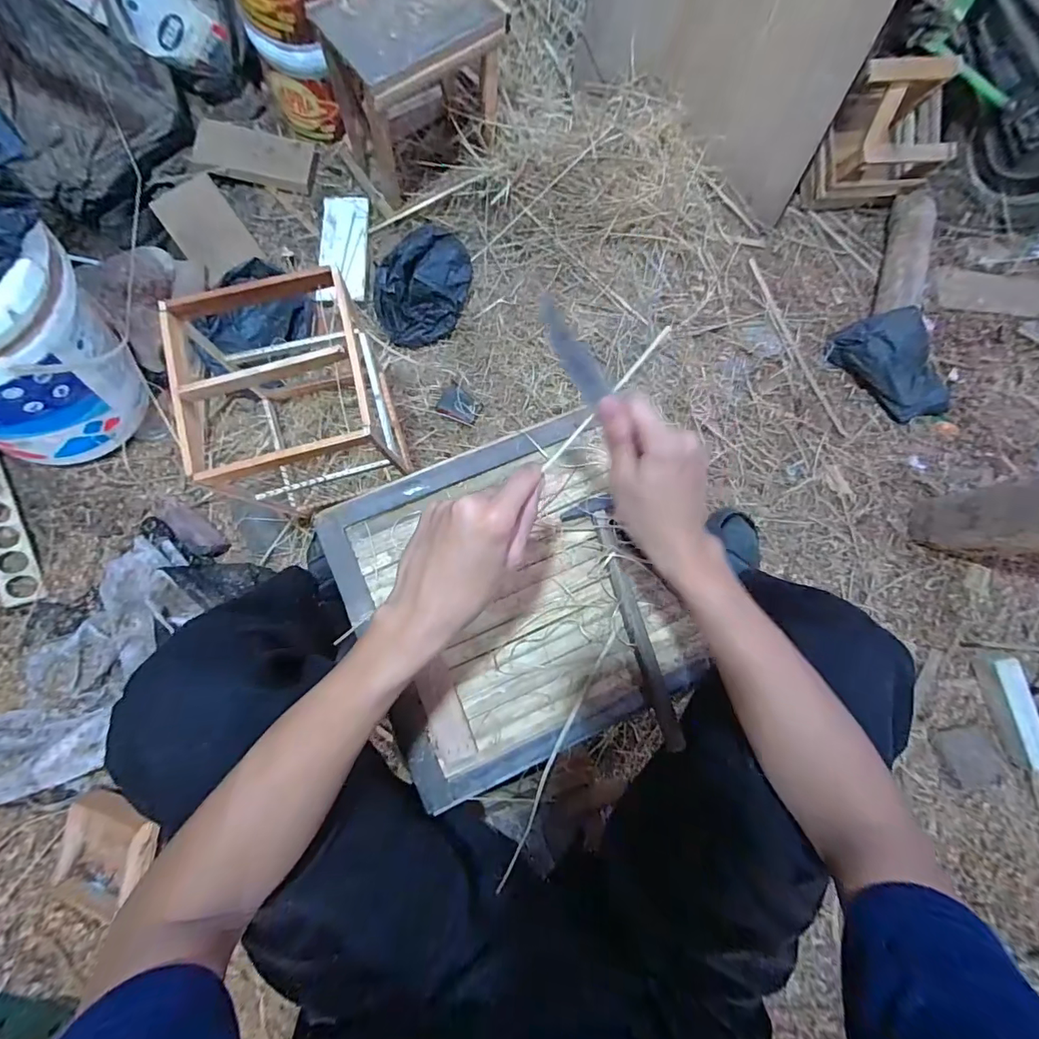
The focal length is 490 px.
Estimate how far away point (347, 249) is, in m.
0.955
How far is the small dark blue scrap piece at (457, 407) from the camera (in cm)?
95.2
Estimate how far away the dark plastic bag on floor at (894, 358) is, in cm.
93.4
